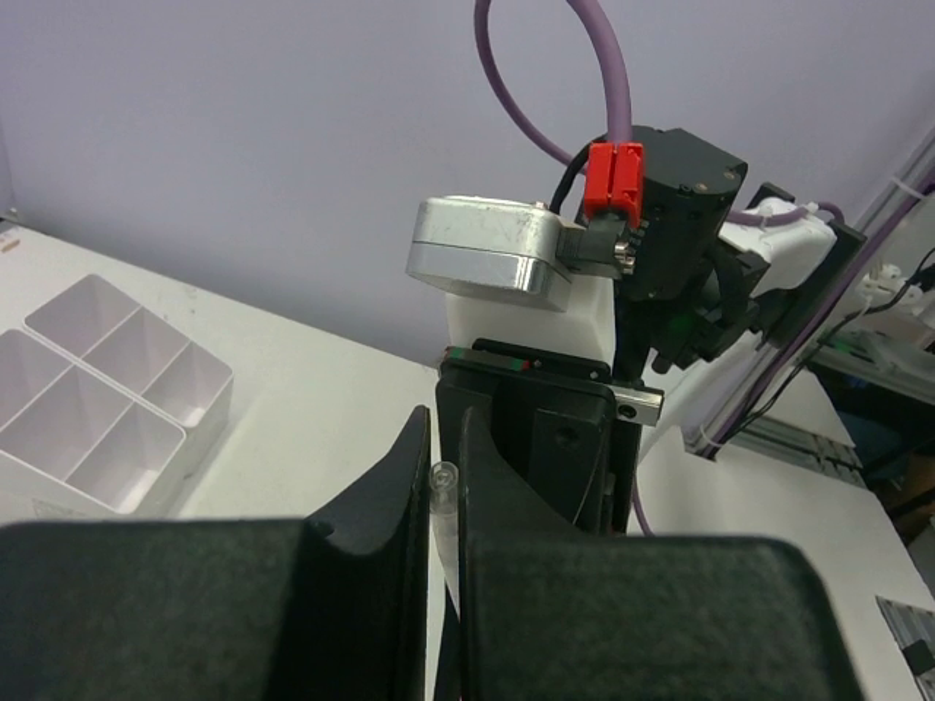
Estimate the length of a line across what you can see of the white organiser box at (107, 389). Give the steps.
Physical size ≈ 19.6 cm
Edge pixels: (33, 498), (157, 316)
Apparent size = √((157 - 33)² + (498 - 316)²) = 220 px
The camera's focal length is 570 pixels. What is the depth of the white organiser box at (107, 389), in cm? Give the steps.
Depth = focal length × physical size / apparent size = 570 × 19.6 / 220 = 50.8 cm
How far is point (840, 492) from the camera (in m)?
0.872
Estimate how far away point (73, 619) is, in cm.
3.2
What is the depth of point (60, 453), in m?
0.465
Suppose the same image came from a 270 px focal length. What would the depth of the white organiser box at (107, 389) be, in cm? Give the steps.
Depth = focal length × physical size / apparent size = 270 × 19.6 / 220 = 24.1 cm
